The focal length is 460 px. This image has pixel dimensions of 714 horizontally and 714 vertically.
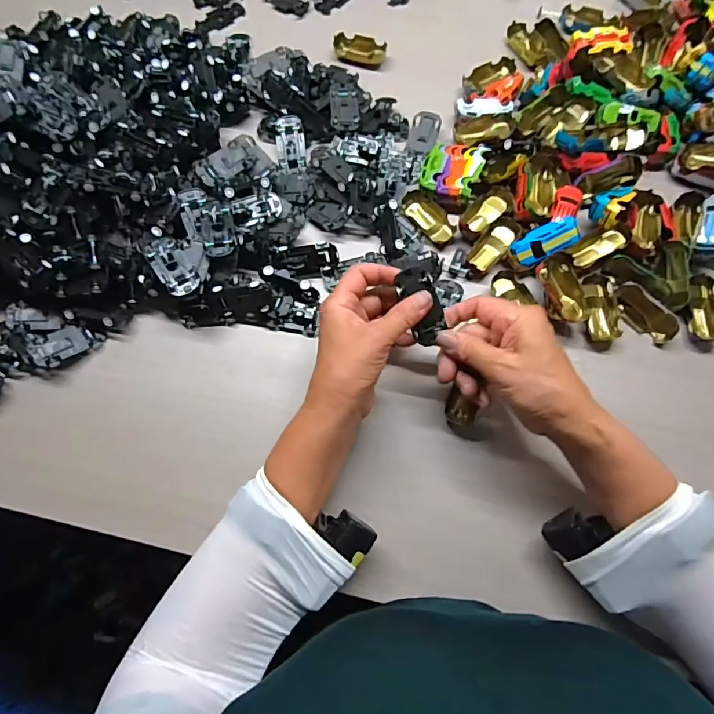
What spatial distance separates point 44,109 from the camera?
0.434 meters

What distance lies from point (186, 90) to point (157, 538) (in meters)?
0.451

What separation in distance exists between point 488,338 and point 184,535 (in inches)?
12.50

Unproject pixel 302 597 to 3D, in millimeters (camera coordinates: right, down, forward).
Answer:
(-40, 173, 330)

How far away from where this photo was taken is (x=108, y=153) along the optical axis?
44.7 cm

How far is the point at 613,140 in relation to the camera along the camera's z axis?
49.4 cm

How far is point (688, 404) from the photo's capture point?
0.430 meters

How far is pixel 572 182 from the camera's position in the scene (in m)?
0.475

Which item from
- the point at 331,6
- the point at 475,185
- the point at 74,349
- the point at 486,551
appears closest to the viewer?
the point at 486,551

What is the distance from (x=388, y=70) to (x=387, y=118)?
0.278ft

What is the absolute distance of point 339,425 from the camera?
1.103 feet

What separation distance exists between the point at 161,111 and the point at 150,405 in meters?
0.300

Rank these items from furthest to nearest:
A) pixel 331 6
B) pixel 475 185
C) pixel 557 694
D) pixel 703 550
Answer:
pixel 331 6
pixel 475 185
pixel 703 550
pixel 557 694

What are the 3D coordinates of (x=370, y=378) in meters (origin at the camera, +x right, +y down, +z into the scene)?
(0.010, 0.016, 0.339)

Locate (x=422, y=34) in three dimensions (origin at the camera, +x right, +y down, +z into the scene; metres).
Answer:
(0.081, -0.403, 0.570)

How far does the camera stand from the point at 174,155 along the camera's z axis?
0.466 metres

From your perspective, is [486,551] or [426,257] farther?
[426,257]

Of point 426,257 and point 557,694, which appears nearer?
point 557,694

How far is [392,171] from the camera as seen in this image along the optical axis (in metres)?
0.484

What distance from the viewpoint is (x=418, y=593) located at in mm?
376

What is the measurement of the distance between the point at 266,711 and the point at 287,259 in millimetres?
351

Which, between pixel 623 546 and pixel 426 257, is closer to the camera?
pixel 623 546

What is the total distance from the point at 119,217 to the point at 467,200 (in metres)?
0.343
